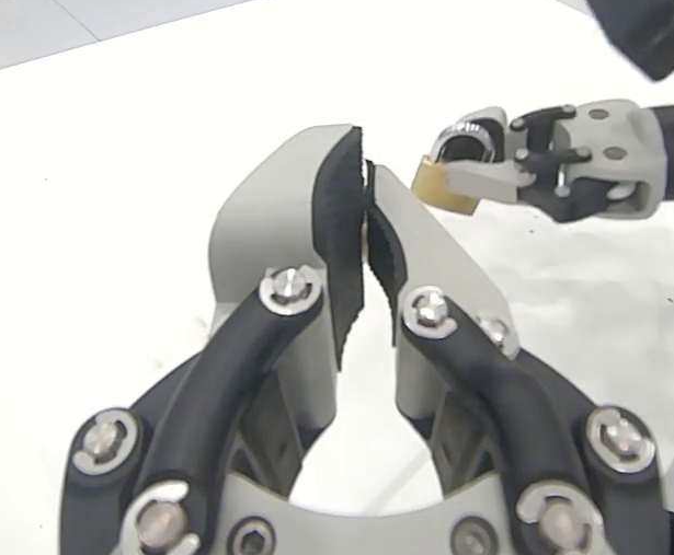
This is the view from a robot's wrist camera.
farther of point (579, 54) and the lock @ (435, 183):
Point (579, 54).
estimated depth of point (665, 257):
40.9 centimeters.
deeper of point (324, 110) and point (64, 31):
Point (64, 31).
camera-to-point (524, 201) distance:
29.2 centimeters.
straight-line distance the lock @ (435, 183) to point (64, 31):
167.0 centimeters.
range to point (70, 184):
40.0 centimeters.
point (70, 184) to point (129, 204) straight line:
5.0 centimeters.
